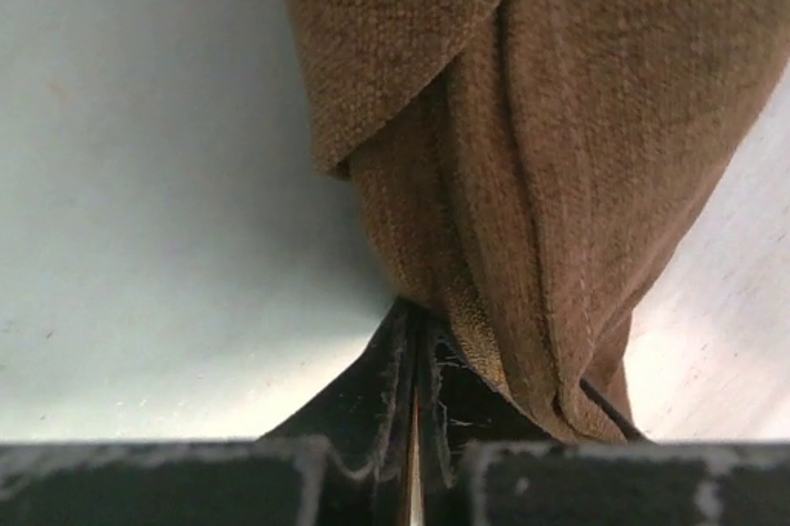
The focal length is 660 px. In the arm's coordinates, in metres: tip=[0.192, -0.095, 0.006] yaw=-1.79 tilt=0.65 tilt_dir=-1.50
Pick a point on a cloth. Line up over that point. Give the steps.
Cloth: at (548, 16)
Where the gripper would land: (405, 310)
Error right in the picture ~ 0.017 m
Error up in the picture ~ 0.070 m
Picture right, in the arm's axes = (cos(yaw), sin(yaw)) = (cos(-1.79), sin(-1.79)) = (-0.217, -0.976)
Picture up, in the arm's axes = (-sin(yaw), cos(yaw)) = (0.976, -0.217)
Move = error right * picture right + error up * picture up = 0.017 * (-0.217, -0.976) + 0.070 * (0.976, -0.217) = (0.065, -0.032) m
New position = tip + move = (0.192, -0.095) + (0.065, -0.032) = (0.257, -0.127) m
Length of the move = sqrt(0.065**2 + (-0.032)**2) = 0.072 m
Already lined up (within 0.02 m)? 0.072 >= 0.02, so no
